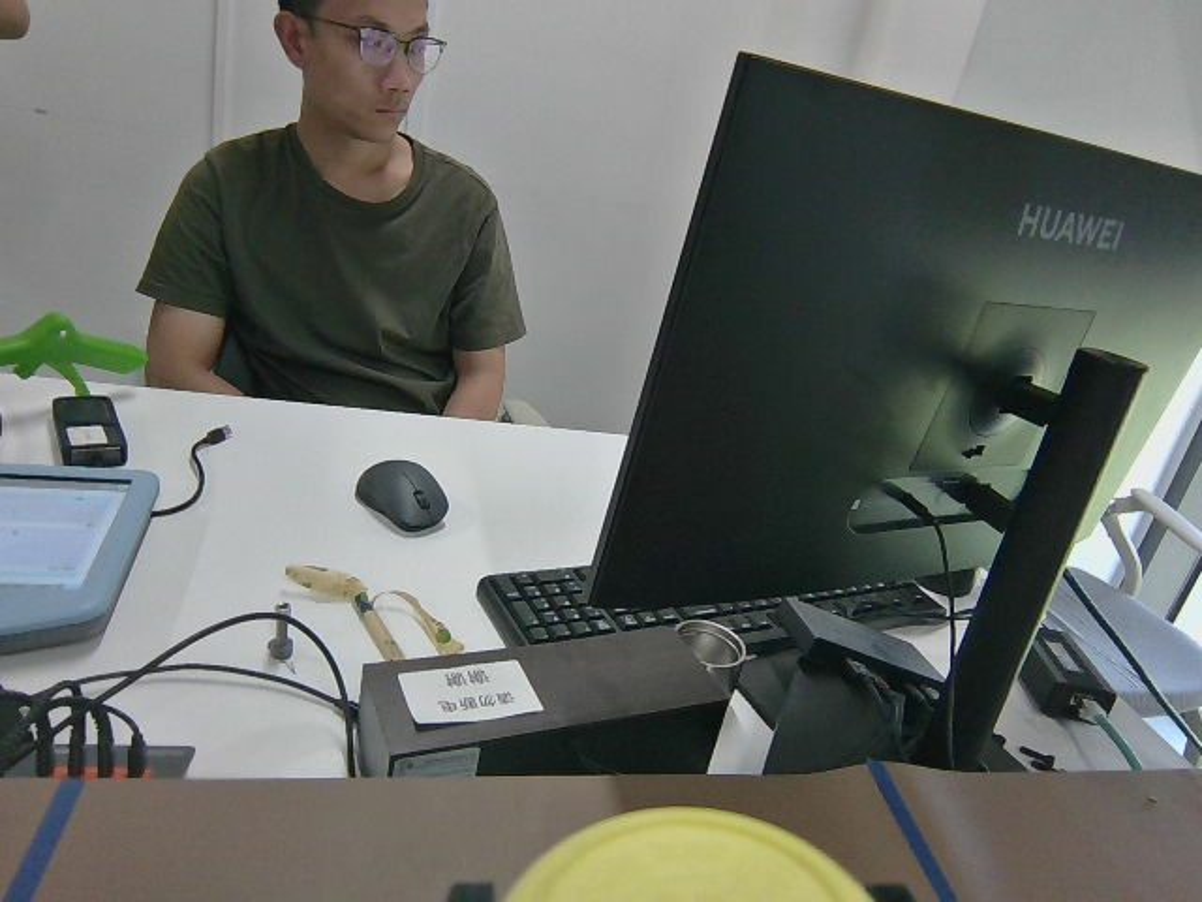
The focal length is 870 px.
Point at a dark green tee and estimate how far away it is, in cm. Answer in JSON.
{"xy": [348, 299], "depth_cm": 120.7}
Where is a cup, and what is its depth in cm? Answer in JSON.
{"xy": [720, 649], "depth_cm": 67.6}
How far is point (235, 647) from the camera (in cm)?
63.0
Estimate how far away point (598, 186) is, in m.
2.240
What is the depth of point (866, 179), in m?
0.446
